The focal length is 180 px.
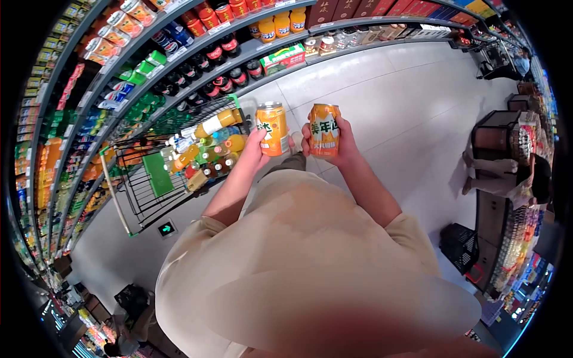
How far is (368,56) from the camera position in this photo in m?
1.389

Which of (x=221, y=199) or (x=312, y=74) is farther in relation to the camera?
(x=312, y=74)

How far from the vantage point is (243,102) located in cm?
146.0

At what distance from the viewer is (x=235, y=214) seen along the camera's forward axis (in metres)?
0.453

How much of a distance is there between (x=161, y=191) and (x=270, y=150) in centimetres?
91.5

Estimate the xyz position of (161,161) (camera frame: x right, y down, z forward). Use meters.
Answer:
(-0.786, -0.132, 0.938)

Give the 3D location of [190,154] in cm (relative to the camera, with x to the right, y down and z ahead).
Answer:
(-57.1, -16.5, 96.1)

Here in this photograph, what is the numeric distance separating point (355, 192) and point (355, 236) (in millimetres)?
164

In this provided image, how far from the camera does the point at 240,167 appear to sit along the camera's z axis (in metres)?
0.403

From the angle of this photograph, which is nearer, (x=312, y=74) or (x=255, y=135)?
(x=255, y=135)

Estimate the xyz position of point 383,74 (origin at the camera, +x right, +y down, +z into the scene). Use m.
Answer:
(1.007, -1.137, 1.490)

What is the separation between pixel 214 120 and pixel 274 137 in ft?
1.990

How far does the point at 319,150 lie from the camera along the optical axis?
1.222 ft

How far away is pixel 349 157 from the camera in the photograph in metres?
0.396

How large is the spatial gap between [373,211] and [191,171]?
0.990 m

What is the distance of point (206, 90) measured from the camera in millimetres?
1095

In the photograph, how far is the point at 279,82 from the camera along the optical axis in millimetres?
1453

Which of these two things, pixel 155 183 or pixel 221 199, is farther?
pixel 155 183

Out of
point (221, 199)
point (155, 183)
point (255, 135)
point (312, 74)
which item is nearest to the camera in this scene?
point (255, 135)

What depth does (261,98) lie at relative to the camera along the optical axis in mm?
1463

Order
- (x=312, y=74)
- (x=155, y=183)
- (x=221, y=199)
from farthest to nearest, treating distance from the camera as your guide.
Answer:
(x=312, y=74) > (x=155, y=183) > (x=221, y=199)

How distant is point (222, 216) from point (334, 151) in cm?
30.4

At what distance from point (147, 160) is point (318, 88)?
1.472 metres
